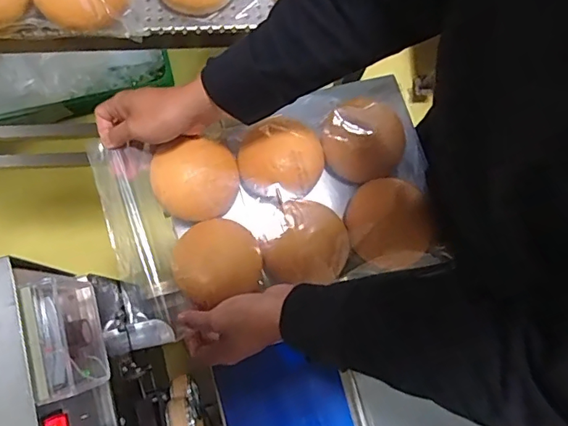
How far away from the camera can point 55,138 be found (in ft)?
4.116

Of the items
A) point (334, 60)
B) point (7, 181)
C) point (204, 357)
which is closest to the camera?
point (334, 60)

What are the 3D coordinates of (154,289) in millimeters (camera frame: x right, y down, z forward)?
(-145, 86, 543)

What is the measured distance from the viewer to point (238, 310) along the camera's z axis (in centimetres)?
45.1

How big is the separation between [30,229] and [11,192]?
114mm

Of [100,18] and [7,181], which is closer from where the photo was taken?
[100,18]

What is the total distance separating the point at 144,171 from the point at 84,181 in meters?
0.938

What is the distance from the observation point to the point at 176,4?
1.788ft

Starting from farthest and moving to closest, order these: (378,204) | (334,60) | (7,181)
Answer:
(7,181), (378,204), (334,60)

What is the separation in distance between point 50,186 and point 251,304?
112.8 cm

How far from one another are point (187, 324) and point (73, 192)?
1050mm

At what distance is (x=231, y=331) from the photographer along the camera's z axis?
0.450 m

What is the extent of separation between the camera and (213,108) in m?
0.493

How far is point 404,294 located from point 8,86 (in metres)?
1.265

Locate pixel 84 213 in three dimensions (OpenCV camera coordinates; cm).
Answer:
(-58.0, 0.1, 140.9)

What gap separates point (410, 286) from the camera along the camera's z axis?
43.6 centimetres

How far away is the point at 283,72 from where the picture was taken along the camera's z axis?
1.504 ft

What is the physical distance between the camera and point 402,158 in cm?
58.4

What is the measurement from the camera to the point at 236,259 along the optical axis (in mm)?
516

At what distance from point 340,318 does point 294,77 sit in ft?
0.728

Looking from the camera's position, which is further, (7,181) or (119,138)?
(7,181)

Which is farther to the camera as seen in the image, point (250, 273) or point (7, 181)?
point (7, 181)

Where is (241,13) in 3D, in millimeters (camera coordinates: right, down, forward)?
(-49, -228, 564)
